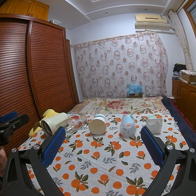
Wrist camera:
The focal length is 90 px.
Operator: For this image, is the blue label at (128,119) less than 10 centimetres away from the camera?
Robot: no
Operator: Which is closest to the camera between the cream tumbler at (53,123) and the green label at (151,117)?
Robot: the green label
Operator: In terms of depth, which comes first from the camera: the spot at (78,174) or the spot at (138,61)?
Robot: the spot at (78,174)
